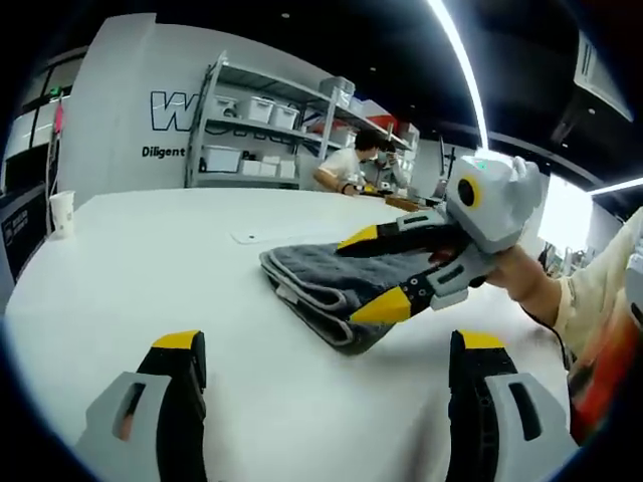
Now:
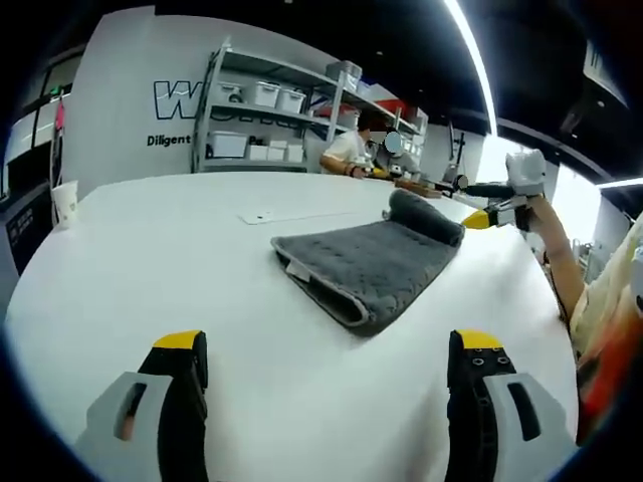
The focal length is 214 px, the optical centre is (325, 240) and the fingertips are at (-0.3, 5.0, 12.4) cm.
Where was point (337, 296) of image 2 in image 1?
[323, 318]
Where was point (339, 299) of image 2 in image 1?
[325, 321]
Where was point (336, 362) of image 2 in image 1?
[325, 378]
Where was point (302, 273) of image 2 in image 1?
[291, 296]
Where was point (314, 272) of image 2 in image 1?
[303, 293]
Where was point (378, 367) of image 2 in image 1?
[366, 382]
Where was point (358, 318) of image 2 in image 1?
[344, 338]
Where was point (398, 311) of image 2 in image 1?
[383, 331]
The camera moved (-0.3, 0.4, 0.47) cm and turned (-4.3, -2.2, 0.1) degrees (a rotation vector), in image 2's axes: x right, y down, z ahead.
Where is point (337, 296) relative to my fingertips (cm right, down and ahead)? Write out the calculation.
Same point in image 1: (323, 318)
Lens distortion: small
Without the rotation = (323, 318) rotated by (4.3, 2.2, -0.1) degrees = (331, 300)
Shift in x = 331 - 337 = -6 px, too small to triangulate
Estimated depth ≈ 19.9 cm
Right of the camera ≈ 1.1 cm
Down from the camera ≈ 5.4 cm
From the fingertips = (right, down, depth) - fingertips = (1.1, 5.4, 19.9) - (-0.3, 5.0, 12.4) = (1.4, 0.4, 7.5) cm
Between the fingers? no
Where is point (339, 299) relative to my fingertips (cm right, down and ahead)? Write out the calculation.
Same point in image 1: (325, 321)
Lens distortion: small
Without the rotation = (325, 321) rotated by (4.3, 2.2, -0.1) degrees = (333, 303)
Shift in x = 333 - 339 = -6 px, too small to triangulate
Estimated depth ≈ 19.5 cm
Right of the camera ≈ 1.2 cm
Down from the camera ≈ 5.6 cm
From the fingertips = (right, down, depth) - fingertips = (1.2, 5.6, 19.5) - (-0.3, 5.0, 12.4) = (1.5, 0.6, 7.1) cm
Between the fingers? no
